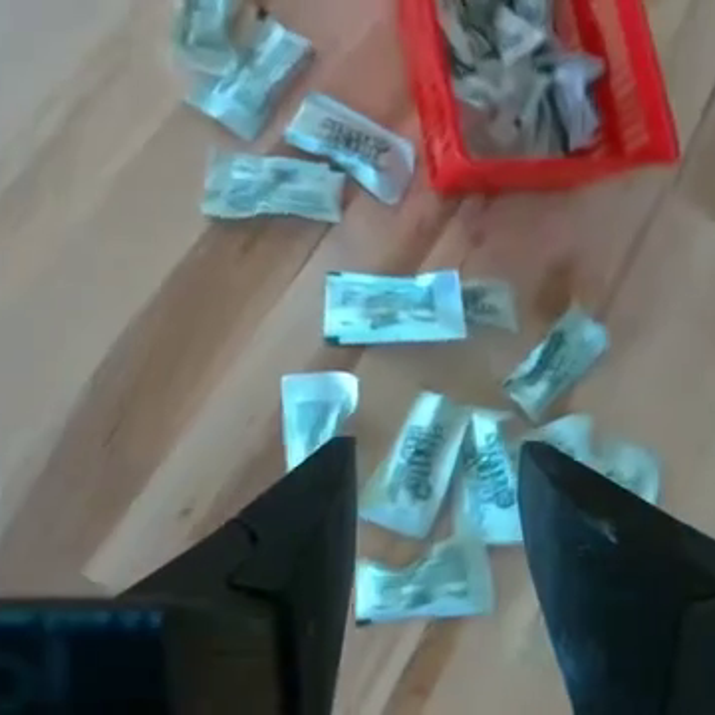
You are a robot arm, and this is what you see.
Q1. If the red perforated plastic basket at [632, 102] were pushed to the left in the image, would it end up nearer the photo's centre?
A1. yes

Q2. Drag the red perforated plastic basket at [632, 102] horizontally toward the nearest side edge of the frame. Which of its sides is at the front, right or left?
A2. right

